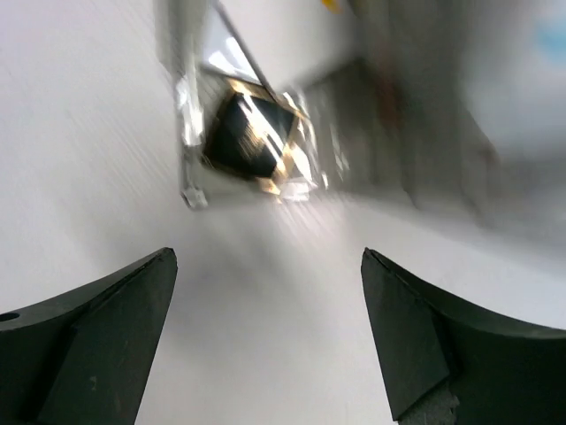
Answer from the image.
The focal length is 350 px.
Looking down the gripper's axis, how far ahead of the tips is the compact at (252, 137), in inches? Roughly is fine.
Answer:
5
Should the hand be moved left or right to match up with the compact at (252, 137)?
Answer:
left
